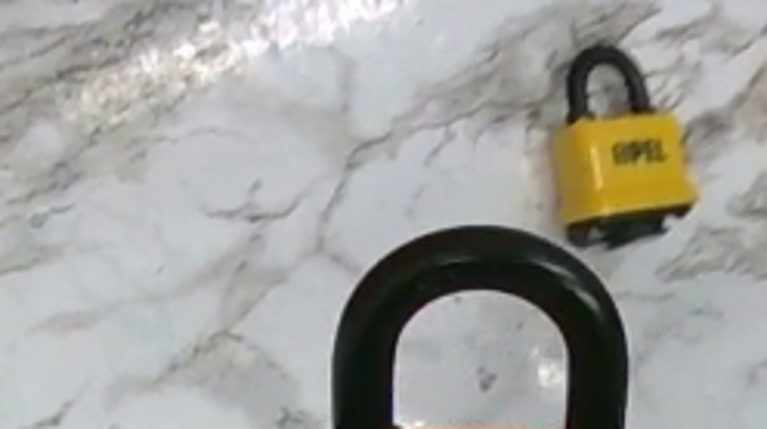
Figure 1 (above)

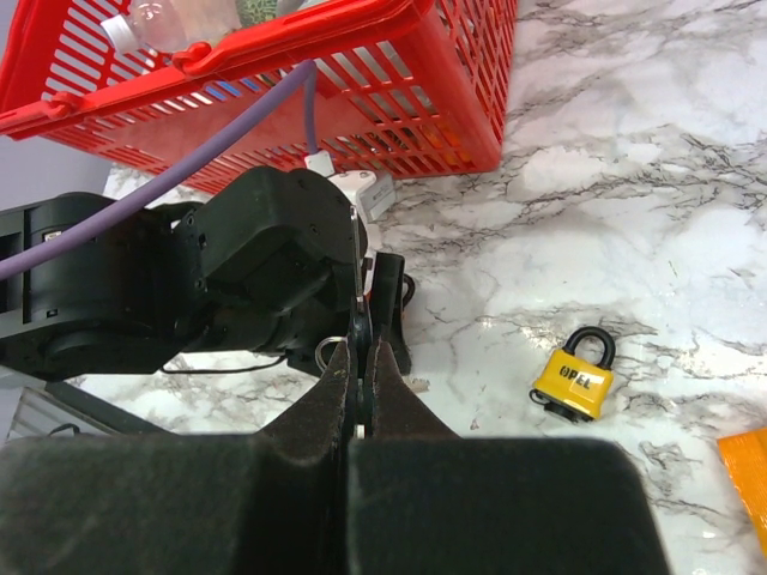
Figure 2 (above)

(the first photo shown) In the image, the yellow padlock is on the right.
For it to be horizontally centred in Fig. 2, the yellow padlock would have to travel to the left.
